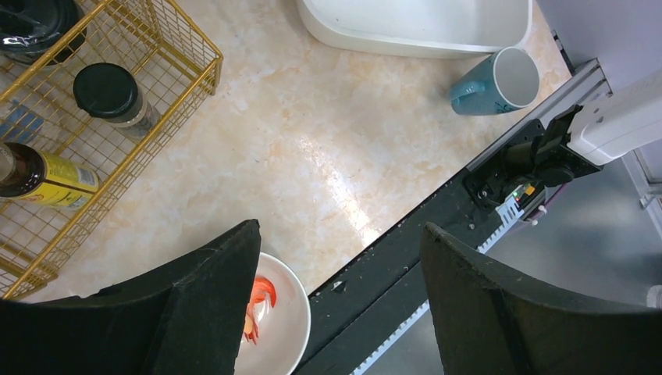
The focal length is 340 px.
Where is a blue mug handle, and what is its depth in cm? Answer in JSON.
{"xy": [463, 89], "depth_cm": 45.1}
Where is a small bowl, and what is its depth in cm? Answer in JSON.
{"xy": [272, 357], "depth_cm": 37.1}
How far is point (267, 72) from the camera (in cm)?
42.8
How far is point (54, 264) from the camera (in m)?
0.338
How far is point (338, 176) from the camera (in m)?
0.456
